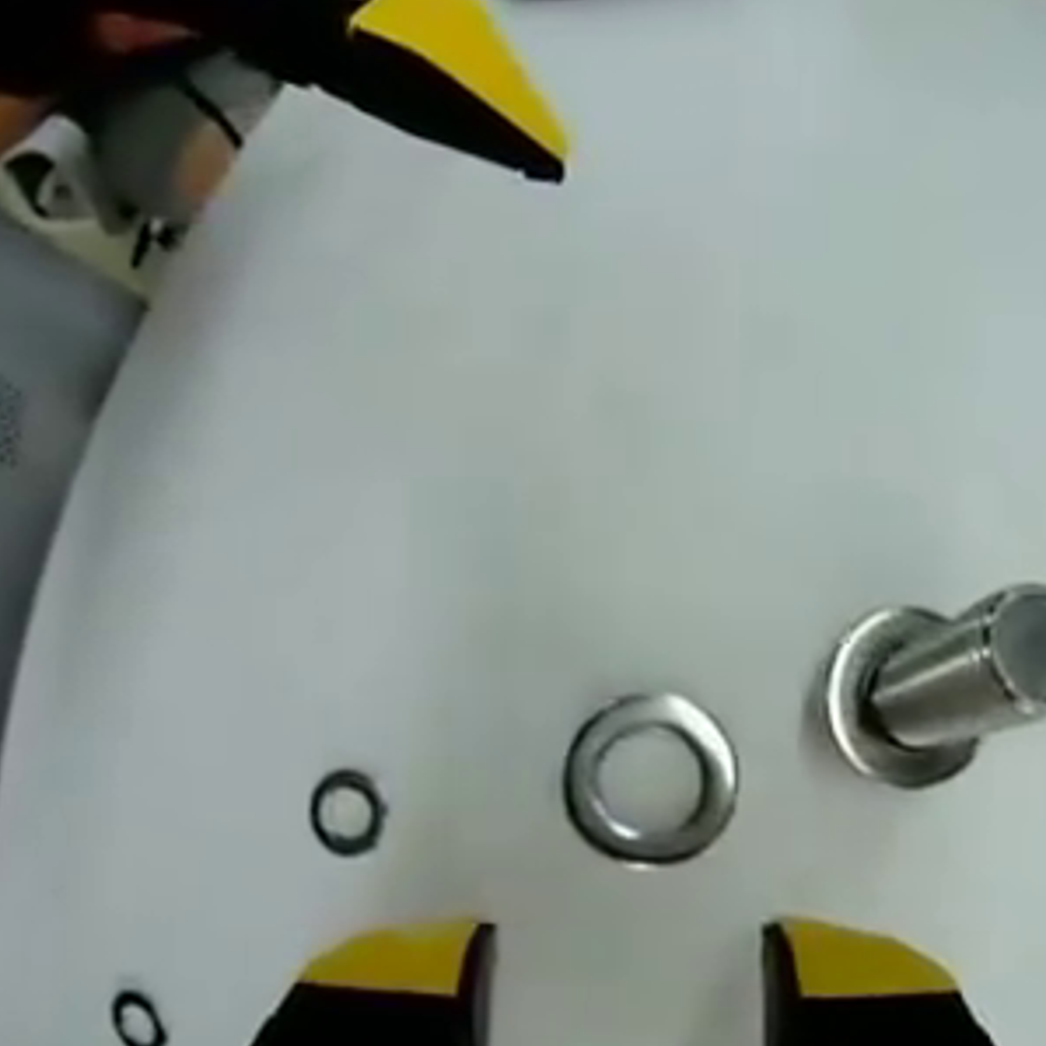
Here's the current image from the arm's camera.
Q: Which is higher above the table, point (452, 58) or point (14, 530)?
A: Point (452, 58).
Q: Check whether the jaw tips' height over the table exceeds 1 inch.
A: No.
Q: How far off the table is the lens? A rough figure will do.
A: 6 inches.
